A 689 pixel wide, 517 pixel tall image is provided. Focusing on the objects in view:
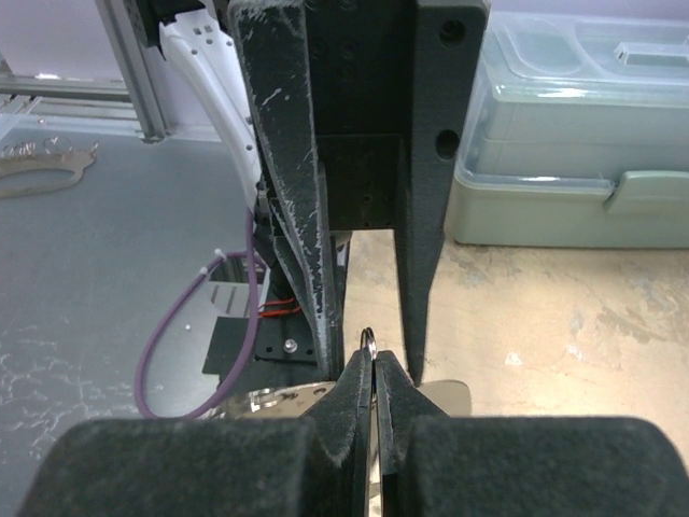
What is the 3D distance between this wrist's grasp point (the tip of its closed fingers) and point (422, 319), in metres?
0.019

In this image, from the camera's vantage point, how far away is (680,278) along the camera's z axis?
54.0 centimetres

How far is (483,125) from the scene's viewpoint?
45.7 cm

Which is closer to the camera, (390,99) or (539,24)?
(390,99)

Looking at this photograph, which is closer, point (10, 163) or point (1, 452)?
point (1, 452)

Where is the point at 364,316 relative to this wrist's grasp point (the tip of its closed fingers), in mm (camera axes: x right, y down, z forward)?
(12, 35, 362)

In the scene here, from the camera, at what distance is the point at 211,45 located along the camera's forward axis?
0.448m

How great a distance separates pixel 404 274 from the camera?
156 mm

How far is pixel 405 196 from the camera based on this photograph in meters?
0.155

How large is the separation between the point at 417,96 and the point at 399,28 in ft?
0.074

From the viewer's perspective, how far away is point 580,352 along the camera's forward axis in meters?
0.475

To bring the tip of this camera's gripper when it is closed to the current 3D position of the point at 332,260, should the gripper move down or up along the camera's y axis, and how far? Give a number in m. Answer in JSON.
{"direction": "up", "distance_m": 0.028}

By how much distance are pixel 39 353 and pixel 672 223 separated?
0.700 metres

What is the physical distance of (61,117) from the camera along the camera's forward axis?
75.0 cm

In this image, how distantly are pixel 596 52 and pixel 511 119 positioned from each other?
0.135 m

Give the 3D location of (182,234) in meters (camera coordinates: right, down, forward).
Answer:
(-0.196, -0.029, 0.586)

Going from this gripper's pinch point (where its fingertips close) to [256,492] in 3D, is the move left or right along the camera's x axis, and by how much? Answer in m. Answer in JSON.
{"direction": "left", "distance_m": 0.016}

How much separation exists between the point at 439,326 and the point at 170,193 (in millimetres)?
391

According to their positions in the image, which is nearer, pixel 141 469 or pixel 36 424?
pixel 141 469

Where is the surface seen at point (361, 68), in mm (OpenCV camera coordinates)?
(6, -62, 154)

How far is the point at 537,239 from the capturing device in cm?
55.6

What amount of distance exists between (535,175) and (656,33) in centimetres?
22.7

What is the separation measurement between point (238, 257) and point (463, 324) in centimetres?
26.9

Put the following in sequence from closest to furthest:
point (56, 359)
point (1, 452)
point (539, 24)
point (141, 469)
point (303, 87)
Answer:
point (141, 469), point (303, 87), point (1, 452), point (56, 359), point (539, 24)

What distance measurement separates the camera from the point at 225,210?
2.011 ft

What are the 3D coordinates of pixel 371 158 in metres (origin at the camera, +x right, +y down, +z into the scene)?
(0.011, -0.038, 0.179)

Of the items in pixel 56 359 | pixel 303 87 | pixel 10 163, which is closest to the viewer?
pixel 303 87
